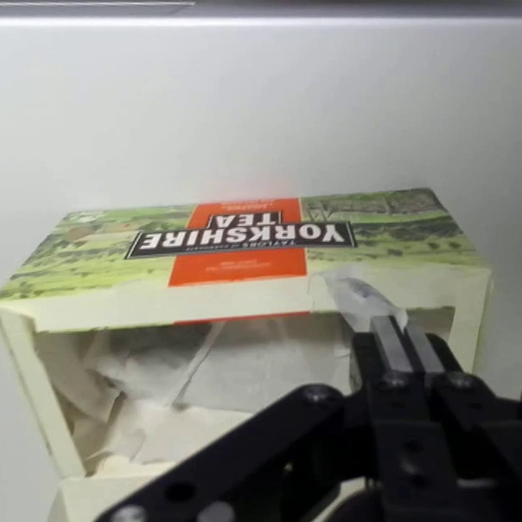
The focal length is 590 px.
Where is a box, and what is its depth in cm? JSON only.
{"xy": [141, 274], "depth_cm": 29.1}
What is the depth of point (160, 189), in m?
0.380
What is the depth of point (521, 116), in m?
0.365
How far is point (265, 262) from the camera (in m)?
0.293
